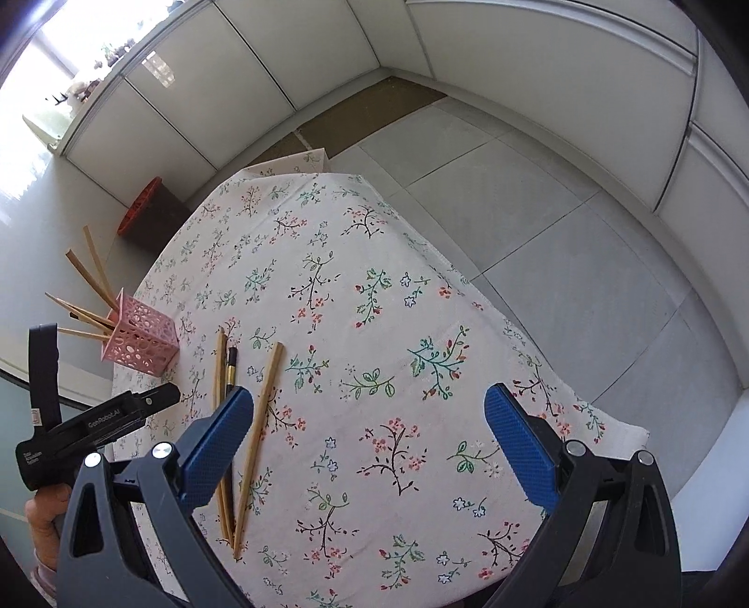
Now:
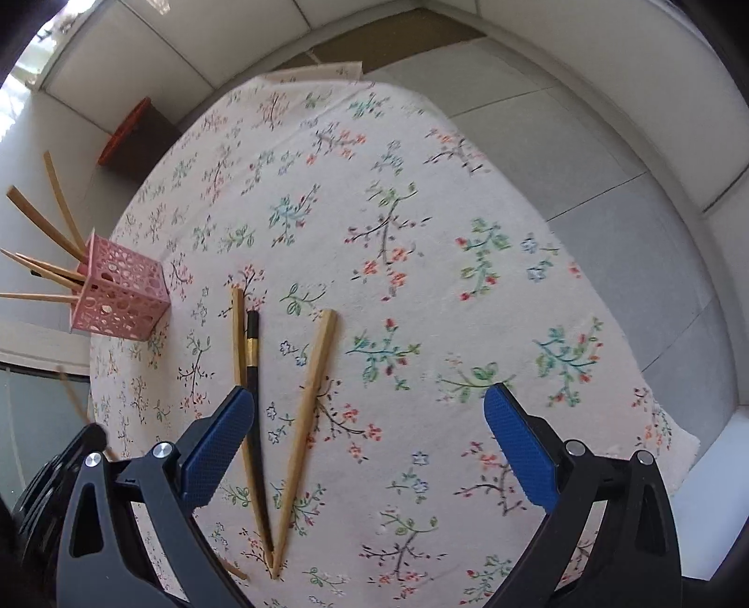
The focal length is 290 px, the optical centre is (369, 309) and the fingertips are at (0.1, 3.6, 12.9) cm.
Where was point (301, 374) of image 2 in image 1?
[259, 387]
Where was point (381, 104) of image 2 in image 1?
[319, 191]
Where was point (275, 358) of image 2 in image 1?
[244, 378]
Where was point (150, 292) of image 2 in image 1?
[164, 338]
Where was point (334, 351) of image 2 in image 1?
[279, 370]
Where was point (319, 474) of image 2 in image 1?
[268, 459]
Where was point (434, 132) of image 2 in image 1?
[349, 209]
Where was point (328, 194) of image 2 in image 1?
[281, 265]
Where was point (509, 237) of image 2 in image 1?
[391, 278]
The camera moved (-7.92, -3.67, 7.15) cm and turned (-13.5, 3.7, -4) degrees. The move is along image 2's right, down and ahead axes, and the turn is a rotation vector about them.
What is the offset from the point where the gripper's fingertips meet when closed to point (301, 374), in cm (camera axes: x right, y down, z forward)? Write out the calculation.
Same point in image 1: (259, 387)
Lens distortion: too large to triangulate
Estimated depth ≈ 18.4 cm
Right of the camera ≈ -4.5 cm
Down from the camera ≈ 4.3 cm
From the fingertips = (right, down, depth) - fingertips = (-4.5, 4.3, 18.4) - (0.1, 3.6, 12.9) = (-4.6, 0.7, 5.5) cm
Would closing now pinch that exact spot? no
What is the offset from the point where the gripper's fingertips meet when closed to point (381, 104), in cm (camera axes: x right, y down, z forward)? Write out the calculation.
Same point in image 1: (319, 191)
Lens distortion: too large to triangulate
Estimated depth ≈ 21.3 cm
Right of the camera ≈ 1.0 cm
Down from the camera ≈ -18.6 cm
From the fingertips = (right, down, depth) - fingertips = (1.0, -18.6, 21.3) - (0.1, 3.6, 12.9) = (0.9, -22.2, 8.4) cm
Would closing now pinch that exact spot? no
